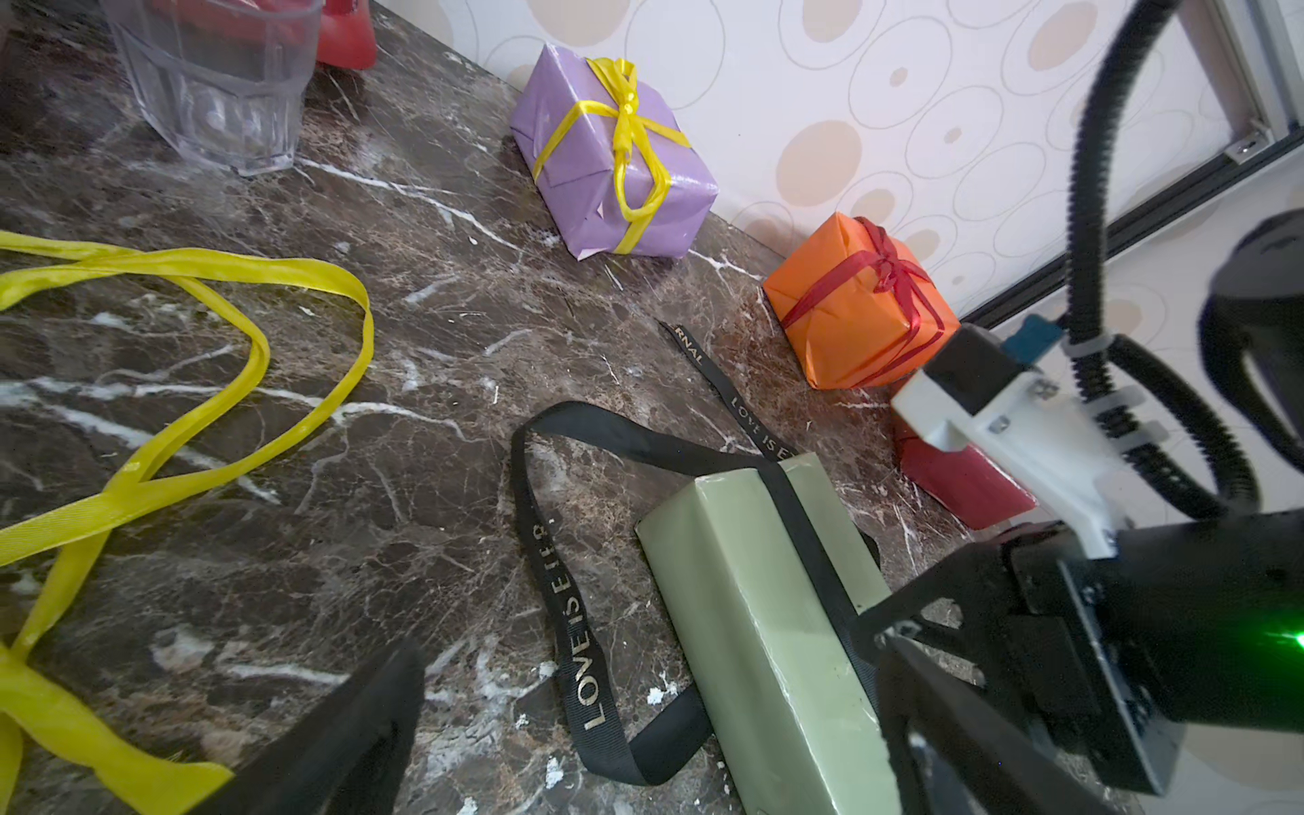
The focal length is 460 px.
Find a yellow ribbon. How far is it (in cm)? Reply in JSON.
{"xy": [618, 75], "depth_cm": 38.1}
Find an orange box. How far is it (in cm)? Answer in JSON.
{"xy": [866, 318], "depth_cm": 44.5}
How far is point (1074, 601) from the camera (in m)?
0.139
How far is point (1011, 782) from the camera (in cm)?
6.1
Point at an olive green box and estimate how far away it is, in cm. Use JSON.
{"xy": [794, 720], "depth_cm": 21.2}
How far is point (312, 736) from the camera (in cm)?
6.9
